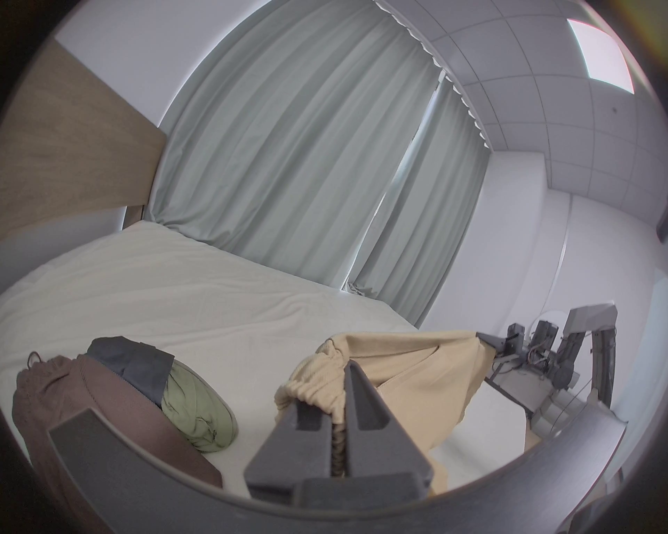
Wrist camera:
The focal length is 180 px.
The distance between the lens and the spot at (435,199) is 60 in.
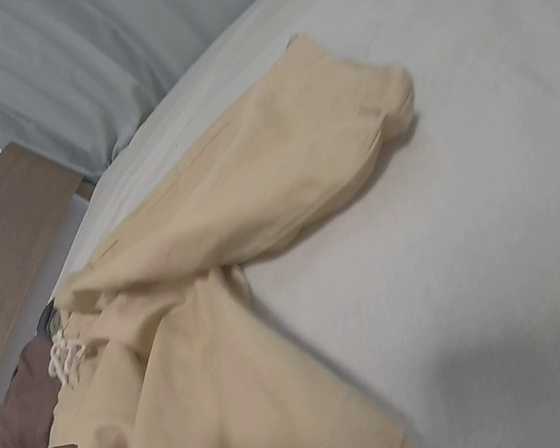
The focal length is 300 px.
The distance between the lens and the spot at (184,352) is 6 in.
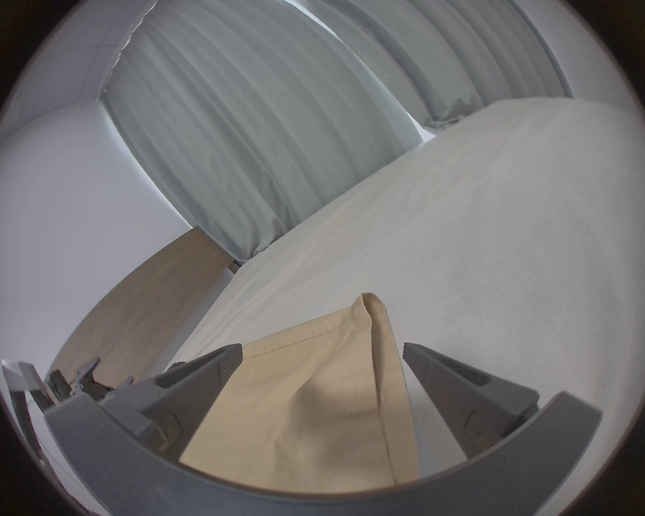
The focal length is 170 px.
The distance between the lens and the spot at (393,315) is 6 in.
